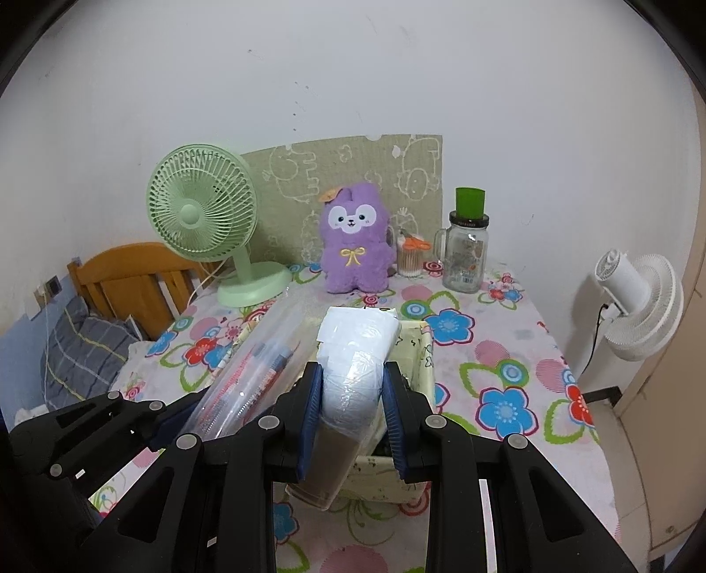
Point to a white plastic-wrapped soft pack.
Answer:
(357,352)

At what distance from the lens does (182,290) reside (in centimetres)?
71.3

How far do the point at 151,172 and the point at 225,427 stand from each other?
786 mm

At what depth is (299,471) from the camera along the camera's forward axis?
6.7cm

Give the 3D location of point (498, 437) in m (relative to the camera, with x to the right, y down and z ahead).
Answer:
(0.160, 0.146, 0.236)

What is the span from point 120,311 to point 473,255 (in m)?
1.232

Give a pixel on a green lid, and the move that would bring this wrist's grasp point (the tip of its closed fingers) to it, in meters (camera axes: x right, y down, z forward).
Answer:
[470,203], offset (0.195, -0.199, 0.267)

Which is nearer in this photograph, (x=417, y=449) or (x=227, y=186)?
(x=417, y=449)

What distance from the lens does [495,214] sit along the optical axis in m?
0.524

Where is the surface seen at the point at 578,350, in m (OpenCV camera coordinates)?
(0.791, 0.168, 0.686)

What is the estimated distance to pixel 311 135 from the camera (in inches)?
19.16

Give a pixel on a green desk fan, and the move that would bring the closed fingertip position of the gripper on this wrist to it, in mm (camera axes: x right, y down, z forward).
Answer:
(207, 220), offset (-228, -167, 245)

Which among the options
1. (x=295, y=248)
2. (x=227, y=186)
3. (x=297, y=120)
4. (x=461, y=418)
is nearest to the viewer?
(x=461, y=418)

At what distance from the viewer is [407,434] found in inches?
2.87

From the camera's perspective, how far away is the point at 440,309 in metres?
0.441

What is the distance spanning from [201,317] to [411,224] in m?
0.486

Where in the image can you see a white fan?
[635,300]

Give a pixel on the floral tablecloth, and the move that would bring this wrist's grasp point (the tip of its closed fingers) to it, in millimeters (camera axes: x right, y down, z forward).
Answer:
[498,374], offset (192, 58, 180)

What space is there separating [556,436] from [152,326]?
1.161 m

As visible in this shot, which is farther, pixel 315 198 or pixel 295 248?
pixel 295 248

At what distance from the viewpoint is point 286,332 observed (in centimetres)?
13.1

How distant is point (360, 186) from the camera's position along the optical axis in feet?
1.703
